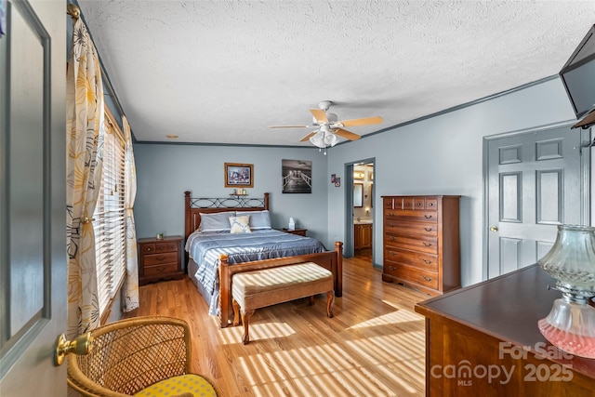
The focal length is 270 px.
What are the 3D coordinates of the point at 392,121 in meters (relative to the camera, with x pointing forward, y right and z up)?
(4.24, 1.48, 1.20)

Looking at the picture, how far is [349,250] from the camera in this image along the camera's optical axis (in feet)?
19.2

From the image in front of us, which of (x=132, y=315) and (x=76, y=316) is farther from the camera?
(x=132, y=315)

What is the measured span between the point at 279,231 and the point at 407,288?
2.26m

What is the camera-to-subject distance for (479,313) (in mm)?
1017

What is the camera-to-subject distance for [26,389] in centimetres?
51

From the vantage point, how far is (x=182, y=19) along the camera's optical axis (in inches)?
69.0

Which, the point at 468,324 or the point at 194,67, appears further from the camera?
the point at 194,67

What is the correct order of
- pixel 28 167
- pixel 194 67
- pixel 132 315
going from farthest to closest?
pixel 132 315 > pixel 194 67 > pixel 28 167

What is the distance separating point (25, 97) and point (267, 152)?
17.5 ft

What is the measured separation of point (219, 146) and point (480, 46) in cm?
447

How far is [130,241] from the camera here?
323 cm

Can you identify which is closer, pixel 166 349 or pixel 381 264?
pixel 166 349

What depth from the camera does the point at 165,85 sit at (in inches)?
107

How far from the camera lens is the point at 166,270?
14.6 ft

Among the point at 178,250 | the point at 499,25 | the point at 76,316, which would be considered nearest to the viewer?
the point at 76,316

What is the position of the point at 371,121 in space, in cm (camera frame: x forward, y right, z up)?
(296, 80, 84)

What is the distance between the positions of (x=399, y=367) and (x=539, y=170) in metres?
2.49

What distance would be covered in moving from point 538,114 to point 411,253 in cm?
213

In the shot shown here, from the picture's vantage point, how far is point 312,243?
3.70m

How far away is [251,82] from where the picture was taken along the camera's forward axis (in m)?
2.70

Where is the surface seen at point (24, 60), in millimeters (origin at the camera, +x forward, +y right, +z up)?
(524, -525, 265)

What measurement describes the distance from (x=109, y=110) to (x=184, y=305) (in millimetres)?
2355
